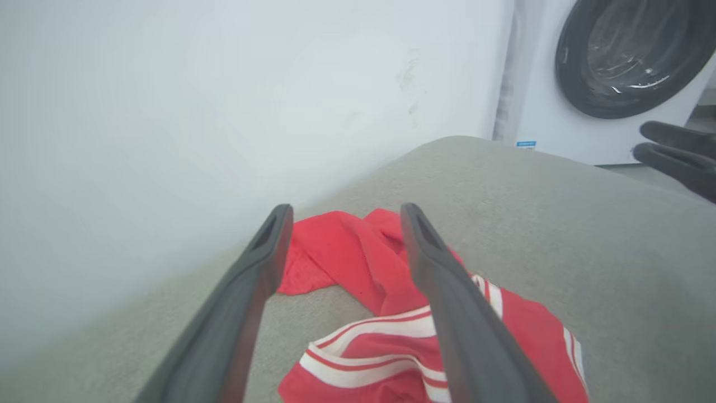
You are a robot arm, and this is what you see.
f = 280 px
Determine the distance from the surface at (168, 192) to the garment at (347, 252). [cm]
About 33.7 centimetres apart.
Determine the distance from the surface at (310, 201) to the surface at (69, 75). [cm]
About 42.3 centimetres apart.
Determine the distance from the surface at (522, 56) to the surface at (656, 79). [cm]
About 43.8 centimetres apart.
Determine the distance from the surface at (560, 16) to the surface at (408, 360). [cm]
About 99.8 centimetres apart.
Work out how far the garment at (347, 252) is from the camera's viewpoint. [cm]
Approximately 29.3 centimetres.
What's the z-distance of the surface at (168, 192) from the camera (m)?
Around 0.437 metres.
